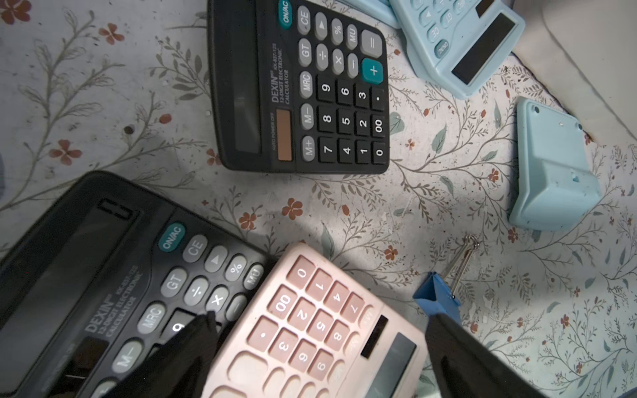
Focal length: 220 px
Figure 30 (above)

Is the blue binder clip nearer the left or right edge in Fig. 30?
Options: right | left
right

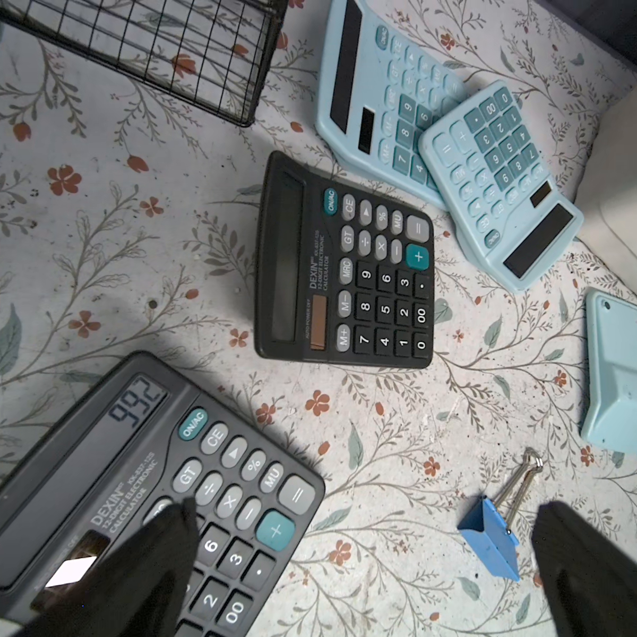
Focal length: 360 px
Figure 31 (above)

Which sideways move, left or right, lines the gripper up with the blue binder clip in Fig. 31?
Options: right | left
right

